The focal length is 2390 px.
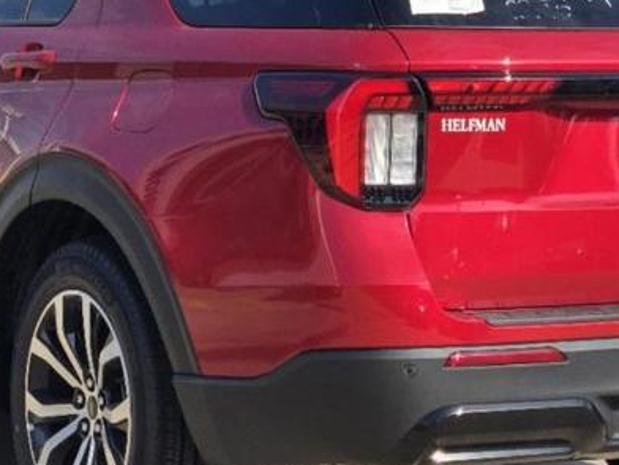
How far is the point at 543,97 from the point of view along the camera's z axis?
17.2 feet

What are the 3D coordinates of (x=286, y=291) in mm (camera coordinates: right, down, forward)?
(-50, 128, 5199)

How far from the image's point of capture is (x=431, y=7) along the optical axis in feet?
17.4

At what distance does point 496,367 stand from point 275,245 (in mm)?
546

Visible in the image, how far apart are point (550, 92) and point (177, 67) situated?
34.2 inches

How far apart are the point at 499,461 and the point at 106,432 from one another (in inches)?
40.2

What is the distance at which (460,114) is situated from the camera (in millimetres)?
5183

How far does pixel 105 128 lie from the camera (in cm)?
567

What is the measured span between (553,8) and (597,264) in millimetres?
597

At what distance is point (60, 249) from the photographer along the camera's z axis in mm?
5902

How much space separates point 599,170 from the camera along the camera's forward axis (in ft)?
17.5

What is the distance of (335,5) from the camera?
17.4ft

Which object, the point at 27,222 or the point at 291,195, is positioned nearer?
the point at 291,195

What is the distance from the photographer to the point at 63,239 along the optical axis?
6081 mm

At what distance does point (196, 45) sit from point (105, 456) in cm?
103

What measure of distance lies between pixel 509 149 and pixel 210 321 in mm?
765

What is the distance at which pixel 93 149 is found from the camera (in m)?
5.67

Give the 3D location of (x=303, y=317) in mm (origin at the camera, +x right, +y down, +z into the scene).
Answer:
(-12, 182, 5174)

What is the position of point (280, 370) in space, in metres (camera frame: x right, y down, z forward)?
(-0.06, 0.30, 5.23)
